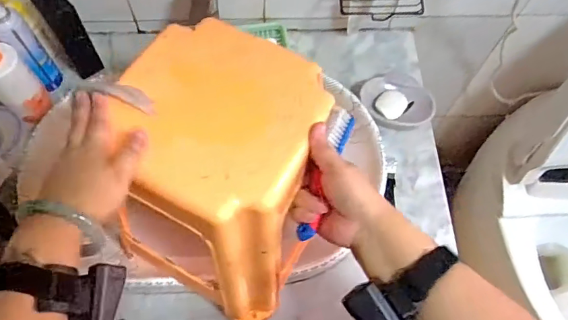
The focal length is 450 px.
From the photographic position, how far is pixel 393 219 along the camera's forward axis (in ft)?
1.43

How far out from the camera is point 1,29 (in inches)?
27.21

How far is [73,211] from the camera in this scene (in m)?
0.38

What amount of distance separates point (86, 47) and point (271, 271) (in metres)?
0.55

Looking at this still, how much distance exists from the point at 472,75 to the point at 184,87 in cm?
90.5

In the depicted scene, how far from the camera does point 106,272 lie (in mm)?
392

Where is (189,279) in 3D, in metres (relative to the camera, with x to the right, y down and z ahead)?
(-0.127, 0.161, 0.609)

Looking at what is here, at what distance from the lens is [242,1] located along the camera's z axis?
849 mm

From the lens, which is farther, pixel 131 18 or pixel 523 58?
pixel 523 58

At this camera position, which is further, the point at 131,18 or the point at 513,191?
the point at 513,191

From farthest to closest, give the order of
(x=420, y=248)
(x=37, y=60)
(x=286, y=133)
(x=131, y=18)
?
(x=131, y=18) > (x=37, y=60) > (x=286, y=133) > (x=420, y=248)

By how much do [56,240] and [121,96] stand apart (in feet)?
0.62

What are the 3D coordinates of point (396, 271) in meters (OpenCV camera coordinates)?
(0.105, 0.105, 0.429)

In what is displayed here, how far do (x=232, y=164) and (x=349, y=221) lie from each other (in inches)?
5.16

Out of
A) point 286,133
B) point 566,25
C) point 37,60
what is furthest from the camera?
point 566,25

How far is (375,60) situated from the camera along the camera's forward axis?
3.067 feet

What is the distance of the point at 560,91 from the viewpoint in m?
0.93

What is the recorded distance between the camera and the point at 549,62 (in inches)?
39.84

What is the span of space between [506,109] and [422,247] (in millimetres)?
850

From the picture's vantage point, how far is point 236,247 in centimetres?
50.0

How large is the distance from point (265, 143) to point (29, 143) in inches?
18.76

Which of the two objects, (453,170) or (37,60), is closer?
(37,60)

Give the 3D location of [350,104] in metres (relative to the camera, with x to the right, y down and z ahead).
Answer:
(0.115, -0.096, 0.797)
